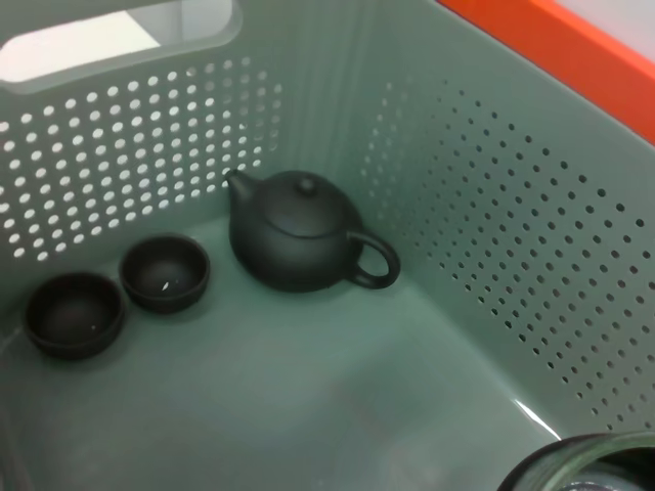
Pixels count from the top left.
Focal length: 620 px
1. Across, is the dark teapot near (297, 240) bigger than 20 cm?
nope
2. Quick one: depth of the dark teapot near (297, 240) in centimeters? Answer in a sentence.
The z-distance from the camera to the dark teapot near (297, 240) is 34.5 cm.
